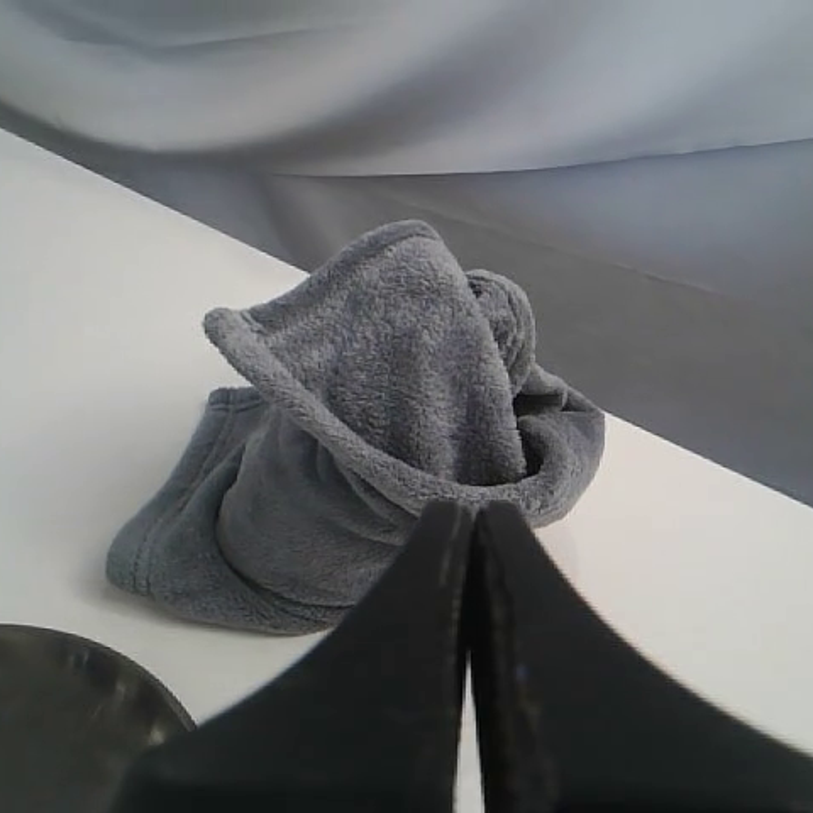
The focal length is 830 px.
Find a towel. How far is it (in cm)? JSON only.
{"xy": [370, 425], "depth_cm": 37.5}
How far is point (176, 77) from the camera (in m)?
1.234
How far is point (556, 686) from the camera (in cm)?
7.0
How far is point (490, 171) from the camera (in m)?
1.028
